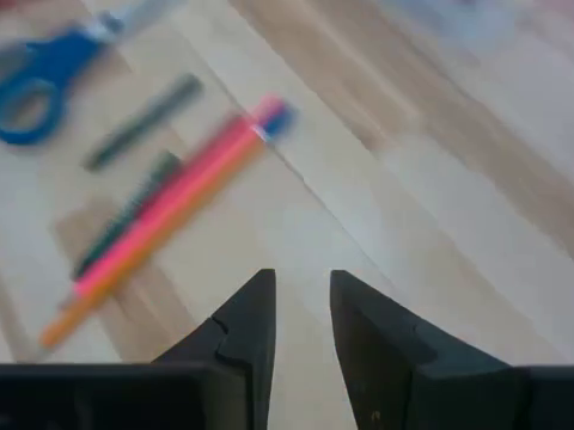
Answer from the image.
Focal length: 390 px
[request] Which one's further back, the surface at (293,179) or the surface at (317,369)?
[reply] The surface at (293,179)
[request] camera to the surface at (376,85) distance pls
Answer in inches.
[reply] Roughly 10.0 inches
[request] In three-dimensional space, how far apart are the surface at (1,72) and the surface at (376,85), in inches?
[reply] Roughly 9.7 inches
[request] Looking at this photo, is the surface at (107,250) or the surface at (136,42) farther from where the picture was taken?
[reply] The surface at (136,42)
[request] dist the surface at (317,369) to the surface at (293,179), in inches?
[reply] Roughly 4.1 inches
